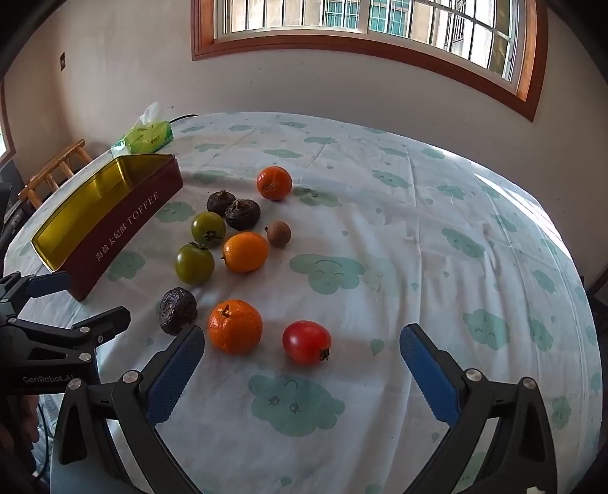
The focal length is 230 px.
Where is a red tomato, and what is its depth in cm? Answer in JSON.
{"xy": [307, 342], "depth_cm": 14.7}
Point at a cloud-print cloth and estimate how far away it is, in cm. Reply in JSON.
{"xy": [404, 230], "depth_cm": 26.1}
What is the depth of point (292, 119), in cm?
52.1
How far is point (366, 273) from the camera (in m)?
0.218
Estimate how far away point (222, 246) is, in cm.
23.2
